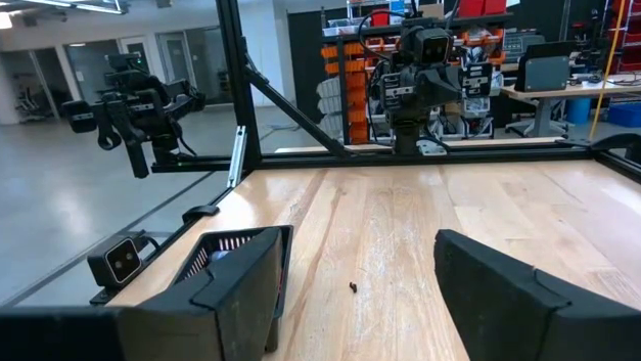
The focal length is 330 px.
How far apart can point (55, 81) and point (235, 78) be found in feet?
17.815

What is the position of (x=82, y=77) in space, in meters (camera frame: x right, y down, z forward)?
(-3.393, -1.469, 4.723)

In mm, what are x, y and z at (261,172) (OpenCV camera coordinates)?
(-139, -19, 781)

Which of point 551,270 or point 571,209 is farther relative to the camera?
point 571,209

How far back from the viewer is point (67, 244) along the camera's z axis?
2.364 metres

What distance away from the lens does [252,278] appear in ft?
0.249

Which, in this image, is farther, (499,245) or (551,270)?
(499,245)

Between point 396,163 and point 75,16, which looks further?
point 75,16

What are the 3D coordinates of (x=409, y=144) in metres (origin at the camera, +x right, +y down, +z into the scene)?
(0.195, -0.078, 0.726)

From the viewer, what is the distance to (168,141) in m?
0.818

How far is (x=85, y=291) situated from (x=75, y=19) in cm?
434.8

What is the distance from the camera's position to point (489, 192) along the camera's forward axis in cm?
55.6

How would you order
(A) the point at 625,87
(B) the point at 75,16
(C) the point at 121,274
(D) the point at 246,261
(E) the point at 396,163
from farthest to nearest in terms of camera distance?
(B) the point at 75,16, (A) the point at 625,87, (E) the point at 396,163, (C) the point at 121,274, (D) the point at 246,261

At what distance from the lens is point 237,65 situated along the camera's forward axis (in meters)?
0.720

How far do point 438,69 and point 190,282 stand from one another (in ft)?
1.797

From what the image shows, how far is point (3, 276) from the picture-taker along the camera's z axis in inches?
81.76

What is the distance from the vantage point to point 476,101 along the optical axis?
2.157m

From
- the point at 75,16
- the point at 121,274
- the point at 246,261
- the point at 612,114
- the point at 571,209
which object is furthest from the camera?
the point at 75,16

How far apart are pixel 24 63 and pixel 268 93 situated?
564.5 centimetres

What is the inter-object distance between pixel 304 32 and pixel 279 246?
3815 mm

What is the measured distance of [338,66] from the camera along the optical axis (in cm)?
260.9

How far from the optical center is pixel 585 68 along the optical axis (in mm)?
2369

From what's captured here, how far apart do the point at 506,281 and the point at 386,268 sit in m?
0.333
